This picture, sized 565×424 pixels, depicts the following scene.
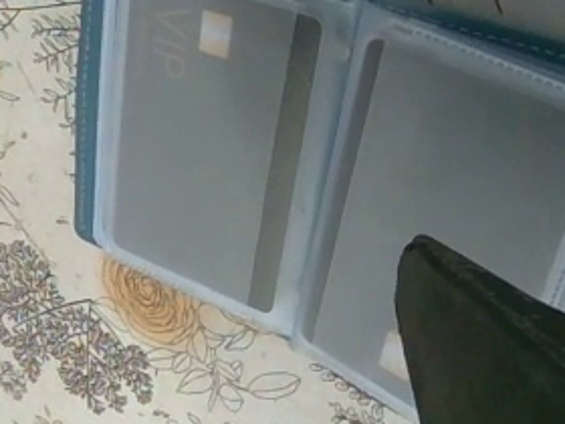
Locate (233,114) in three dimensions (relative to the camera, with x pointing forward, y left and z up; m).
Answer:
(0.221, 0.013, 0.025)

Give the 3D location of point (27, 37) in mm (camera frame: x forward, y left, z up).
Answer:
(265, 81, 55)

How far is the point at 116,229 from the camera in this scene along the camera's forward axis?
0.259 meters

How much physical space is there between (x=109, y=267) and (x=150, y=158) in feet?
0.192

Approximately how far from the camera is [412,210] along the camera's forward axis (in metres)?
0.207

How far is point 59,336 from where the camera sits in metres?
0.312

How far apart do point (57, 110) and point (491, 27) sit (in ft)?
0.463

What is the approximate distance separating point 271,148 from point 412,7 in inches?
1.94

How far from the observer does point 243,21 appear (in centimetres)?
20.9

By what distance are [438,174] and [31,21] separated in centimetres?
13.8

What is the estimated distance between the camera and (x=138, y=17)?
0.223 metres

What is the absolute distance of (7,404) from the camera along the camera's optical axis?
1.140ft

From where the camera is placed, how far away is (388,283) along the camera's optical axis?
217 mm

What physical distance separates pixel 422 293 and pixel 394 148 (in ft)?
0.240

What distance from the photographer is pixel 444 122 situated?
0.637ft

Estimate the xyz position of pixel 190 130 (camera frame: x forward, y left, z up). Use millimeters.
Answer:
(230, 25, 22)

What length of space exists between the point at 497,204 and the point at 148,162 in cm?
9.7

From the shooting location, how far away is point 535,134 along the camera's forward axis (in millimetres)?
184
